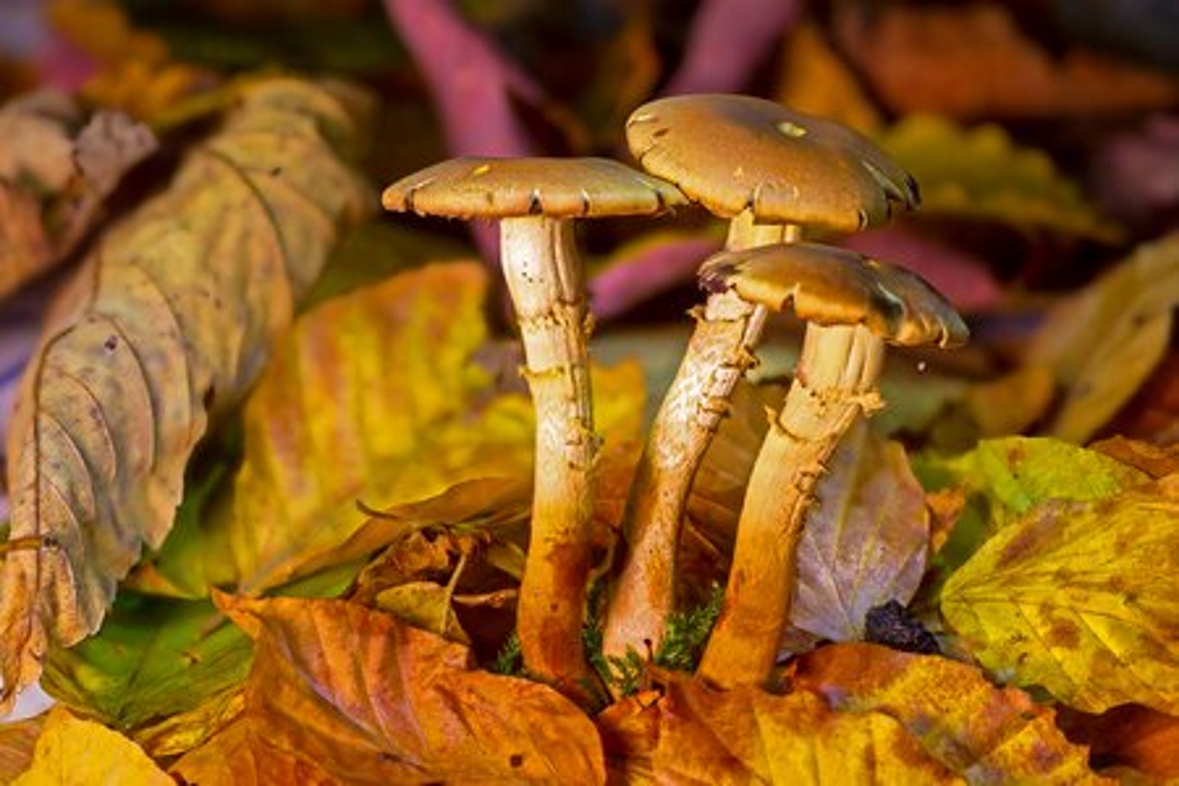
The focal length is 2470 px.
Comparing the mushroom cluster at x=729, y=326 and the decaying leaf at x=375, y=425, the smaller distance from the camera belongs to the mushroom cluster.
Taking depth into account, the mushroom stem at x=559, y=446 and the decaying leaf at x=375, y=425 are ninety-nine millimetres apart.
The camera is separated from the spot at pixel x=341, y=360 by four hundred fifty-five millimetres.
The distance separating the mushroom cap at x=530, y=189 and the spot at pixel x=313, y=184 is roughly one hundred sixty millimetres.
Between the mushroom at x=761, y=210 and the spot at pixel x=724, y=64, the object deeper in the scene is the spot at pixel x=724, y=64.
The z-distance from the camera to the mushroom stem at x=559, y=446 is three hundred fifty-six millimetres.
